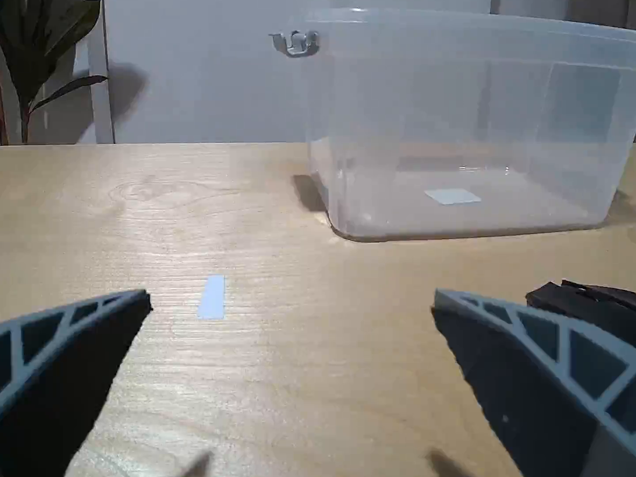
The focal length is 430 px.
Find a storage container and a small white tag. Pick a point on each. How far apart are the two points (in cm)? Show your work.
Storage container: at (454, 124), depth ≈ 28.9 cm
Small white tag: at (450, 194), depth ≈ 31.3 cm
Gap across the image ≈ 4.9 cm
Depth gap = 31.3 - 28.9 = 2.4 cm
Total distance = √(gap across the image² + depth gap²) = √(4.9² + 2.4²) = 5.5 cm
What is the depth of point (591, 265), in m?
0.286
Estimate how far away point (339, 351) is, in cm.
20.8
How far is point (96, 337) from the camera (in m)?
0.085
